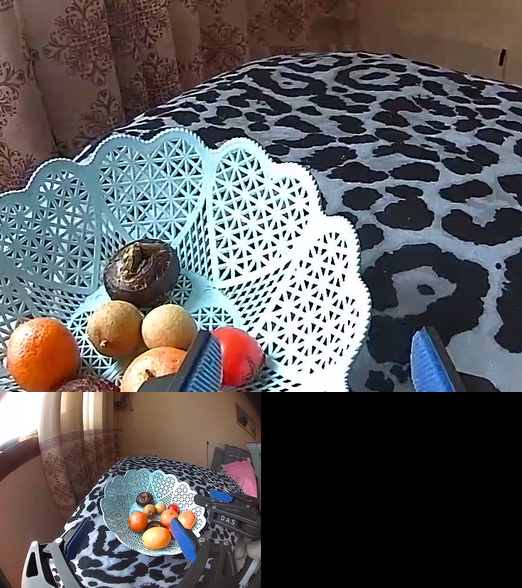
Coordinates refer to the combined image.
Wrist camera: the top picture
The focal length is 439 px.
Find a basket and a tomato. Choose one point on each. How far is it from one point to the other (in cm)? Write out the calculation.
Basket: pixel (248, 220), depth ~ 23.5 cm
Tomato: pixel (239, 356), depth ~ 18.1 cm
Offset across the image ~ 5.9 cm
Depth offset = 23.5 - 18.1 = 5.4 cm
Total distance = sqrt(offset across the image**2 + depth offset**2) = sqrt(5.9**2 + 5.4**2) = 8.0 cm
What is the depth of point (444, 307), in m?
0.220
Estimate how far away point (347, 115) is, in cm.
36.9
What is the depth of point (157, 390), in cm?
8.6
